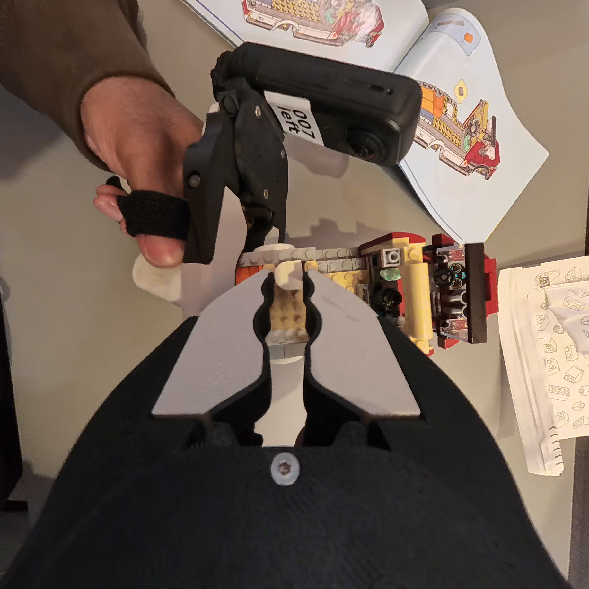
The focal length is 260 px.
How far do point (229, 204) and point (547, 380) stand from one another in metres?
0.333

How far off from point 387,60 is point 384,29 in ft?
0.085

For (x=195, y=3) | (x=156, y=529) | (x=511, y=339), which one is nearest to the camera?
(x=156, y=529)

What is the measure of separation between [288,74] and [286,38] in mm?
135

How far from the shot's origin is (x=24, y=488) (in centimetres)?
23.2

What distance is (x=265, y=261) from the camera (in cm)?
15.0

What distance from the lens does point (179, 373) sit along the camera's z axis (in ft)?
0.241

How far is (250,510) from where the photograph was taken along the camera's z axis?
0.148 feet

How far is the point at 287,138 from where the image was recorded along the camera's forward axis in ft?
0.763

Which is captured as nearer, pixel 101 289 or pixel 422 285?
pixel 422 285

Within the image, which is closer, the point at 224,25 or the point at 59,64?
the point at 59,64

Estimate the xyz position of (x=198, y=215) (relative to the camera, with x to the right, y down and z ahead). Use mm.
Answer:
(-44, -36, 116)

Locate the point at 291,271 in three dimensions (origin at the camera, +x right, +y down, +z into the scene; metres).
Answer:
(-0.002, -0.013, 0.144)

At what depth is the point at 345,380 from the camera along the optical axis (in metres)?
0.072

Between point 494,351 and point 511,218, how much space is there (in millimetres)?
139

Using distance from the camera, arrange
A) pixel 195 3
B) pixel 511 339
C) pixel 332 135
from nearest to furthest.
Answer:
pixel 332 135 → pixel 195 3 → pixel 511 339

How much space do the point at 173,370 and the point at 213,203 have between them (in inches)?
3.08

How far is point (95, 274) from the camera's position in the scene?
0.223 m

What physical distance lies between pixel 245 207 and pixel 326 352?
12.4 cm

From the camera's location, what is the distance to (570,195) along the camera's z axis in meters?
0.271

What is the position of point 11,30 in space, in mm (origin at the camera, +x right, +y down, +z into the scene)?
(-149, -139, 131)

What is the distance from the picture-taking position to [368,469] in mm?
51

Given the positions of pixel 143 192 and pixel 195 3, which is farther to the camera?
pixel 195 3
